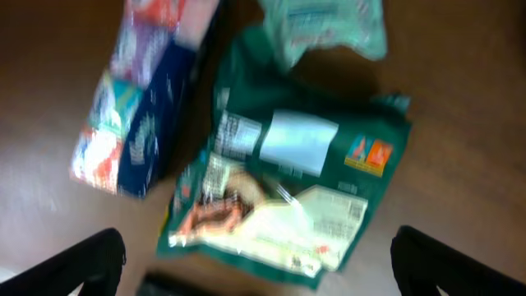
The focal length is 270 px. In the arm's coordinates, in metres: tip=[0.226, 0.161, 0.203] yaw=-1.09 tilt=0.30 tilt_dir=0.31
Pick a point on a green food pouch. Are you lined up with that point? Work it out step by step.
Green food pouch: at (282, 185)
Going straight down, the gripper lands at: (254, 166)
Gap right in the picture ≈ 0.023 m
Gap up in the picture ≈ -0.018 m
Picture right, in the arm's axes = (cos(yaw), sin(yaw)) = (cos(-1.09), sin(-1.09)) = (0.462, -0.887)
Picture up, in the arm's axes = (-sin(yaw), cos(yaw)) = (0.887, 0.462)
Move = gap right × picture right + gap up × picture up = 0.023 × (0.462, -0.887) + (-0.018) × (0.887, 0.462) = (-0.005, -0.029) m
Target = tip + move = (0.226, 0.161) + (-0.005, -0.029) = (0.221, 0.132) m
Length of the move = √((-0.005)² + (-0.029)²) = 0.029 m
Lined up (within 0.02 m)? 0.029 ≥ 0.02, so no
